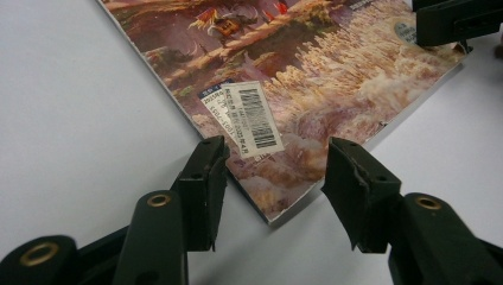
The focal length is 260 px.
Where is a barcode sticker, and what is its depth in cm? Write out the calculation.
Location: (252, 116)
Endpoints: (233, 124), (269, 111)
Size in pixels = sqrt((269 - 233)**2 + (124 - 111)**2) = 38 px
Real size ~ 1.9 cm
Distance from the camera = focal length * real size / size in pixels = 260 * 1.9 / 38 = 13.0 cm
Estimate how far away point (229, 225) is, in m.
0.104
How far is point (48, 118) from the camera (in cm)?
11.1
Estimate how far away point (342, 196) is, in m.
0.082
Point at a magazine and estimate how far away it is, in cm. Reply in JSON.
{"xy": [297, 71], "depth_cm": 14.0}
